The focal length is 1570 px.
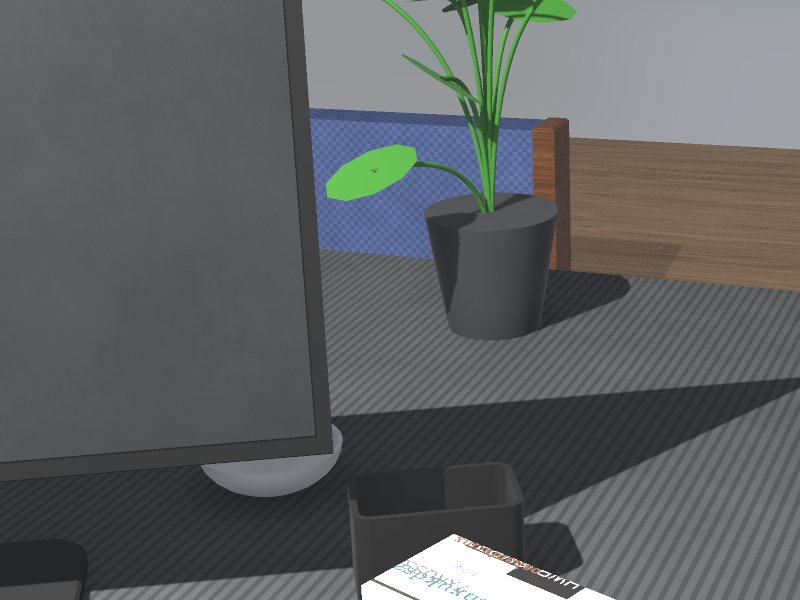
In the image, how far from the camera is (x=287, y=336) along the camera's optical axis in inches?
31.55

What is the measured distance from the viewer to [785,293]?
128.4 cm

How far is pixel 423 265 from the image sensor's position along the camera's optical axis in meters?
1.40

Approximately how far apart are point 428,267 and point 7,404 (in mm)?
640

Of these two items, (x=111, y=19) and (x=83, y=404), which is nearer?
(x=111, y=19)

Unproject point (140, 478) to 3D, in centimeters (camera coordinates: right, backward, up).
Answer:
(-16.8, -101.7, -11.6)

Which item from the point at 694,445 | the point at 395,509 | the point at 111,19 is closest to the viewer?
the point at 111,19

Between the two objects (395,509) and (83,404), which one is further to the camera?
(395,509)

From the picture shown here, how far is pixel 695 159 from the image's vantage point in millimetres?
5303

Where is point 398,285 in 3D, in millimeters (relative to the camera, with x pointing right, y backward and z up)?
(-1, -1351, 12)

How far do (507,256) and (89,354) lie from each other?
1.506 feet

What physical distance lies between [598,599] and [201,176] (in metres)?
0.28

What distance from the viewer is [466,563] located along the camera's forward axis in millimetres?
732

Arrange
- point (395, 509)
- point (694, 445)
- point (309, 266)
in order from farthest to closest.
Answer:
point (694, 445) > point (395, 509) > point (309, 266)

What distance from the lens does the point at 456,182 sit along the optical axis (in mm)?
3034

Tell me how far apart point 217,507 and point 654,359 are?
0.37 metres

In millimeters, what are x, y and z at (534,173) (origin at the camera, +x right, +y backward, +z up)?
(199, -2319, 187)

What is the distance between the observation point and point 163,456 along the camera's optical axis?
2.682ft

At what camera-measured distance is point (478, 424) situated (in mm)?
1070

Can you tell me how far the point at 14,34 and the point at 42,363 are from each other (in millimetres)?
166

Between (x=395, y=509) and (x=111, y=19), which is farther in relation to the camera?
(x=395, y=509)

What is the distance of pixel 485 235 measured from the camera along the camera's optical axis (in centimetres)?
117.3

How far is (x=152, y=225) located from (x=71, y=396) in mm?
101
